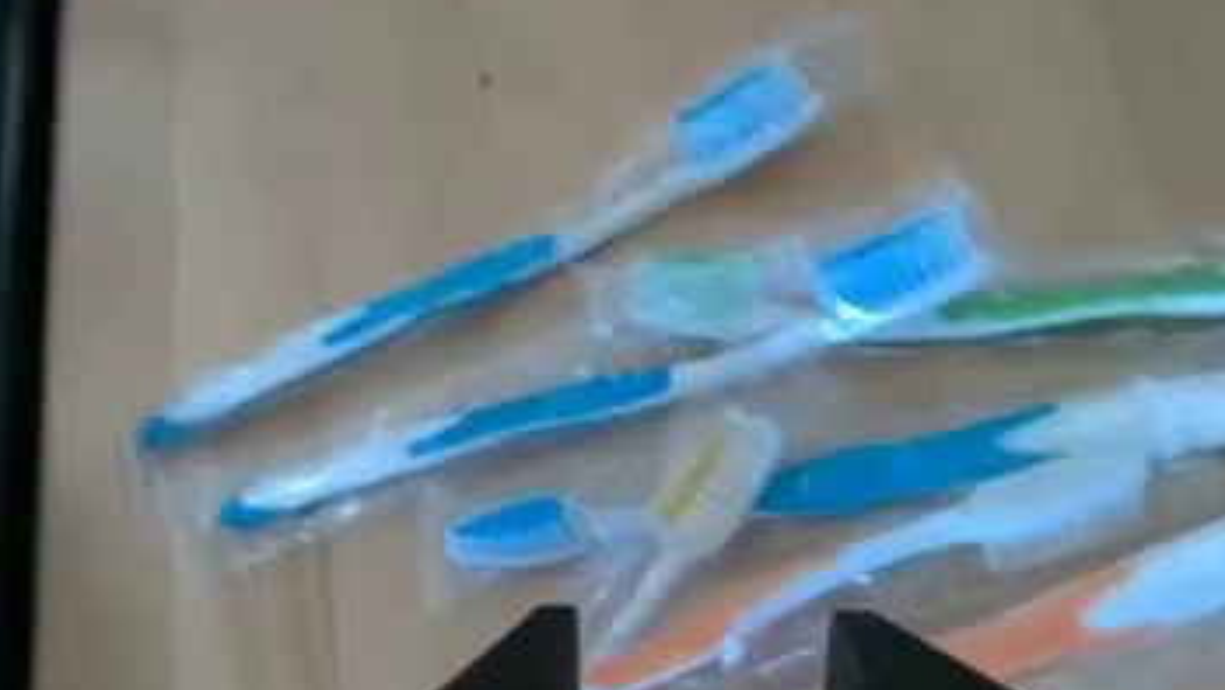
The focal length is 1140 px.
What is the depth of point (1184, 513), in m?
0.202
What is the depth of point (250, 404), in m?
0.282
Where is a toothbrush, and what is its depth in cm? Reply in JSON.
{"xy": [778, 92], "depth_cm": 23.8}
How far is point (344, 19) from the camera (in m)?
0.306
